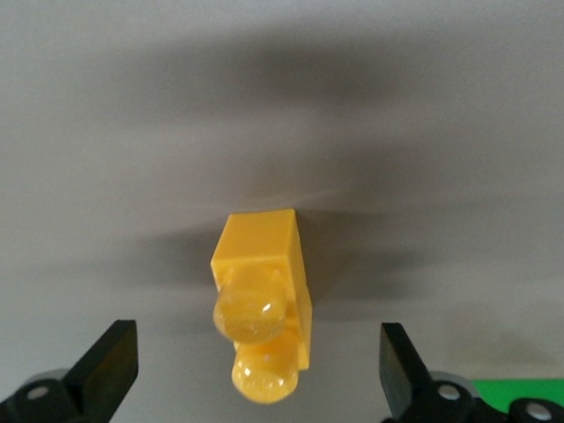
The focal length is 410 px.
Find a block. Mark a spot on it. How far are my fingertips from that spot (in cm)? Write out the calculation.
Where the fingertips would meet: at (260, 330), depth ≈ 16.4 cm
Block: at (262, 287), depth ≈ 15.1 cm
Ahead = object depth − fingertip depth = 15.1 − 16.4 = -1.3 cm
Right of the fingertips ≈ 0.2 cm
Down from the fingertips ≈ -2.1 cm
Straight-line distance = √(ahead² + right² + down²) = √((-1.3)² + 0.2² + (-2.1)²) = 2.5 cm
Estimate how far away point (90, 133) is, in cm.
17.8
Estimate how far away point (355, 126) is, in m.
0.169
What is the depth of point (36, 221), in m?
0.200
